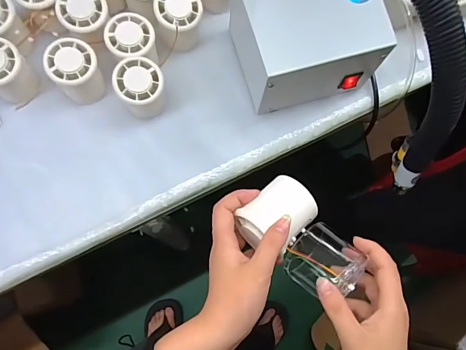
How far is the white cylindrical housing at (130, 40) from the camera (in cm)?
46.2
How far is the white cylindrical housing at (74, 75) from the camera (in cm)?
44.8
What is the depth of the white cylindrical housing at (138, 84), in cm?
45.5
